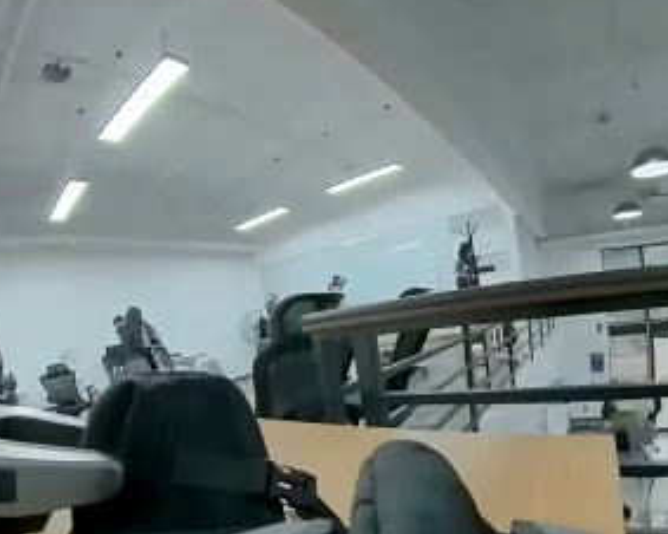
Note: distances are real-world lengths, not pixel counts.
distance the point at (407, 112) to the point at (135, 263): 534 cm
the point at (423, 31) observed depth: 190 cm
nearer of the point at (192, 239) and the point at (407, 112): the point at (407, 112)
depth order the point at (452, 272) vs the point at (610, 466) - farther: the point at (452, 272)
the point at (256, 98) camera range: 446 cm
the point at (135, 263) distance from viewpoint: 659 cm
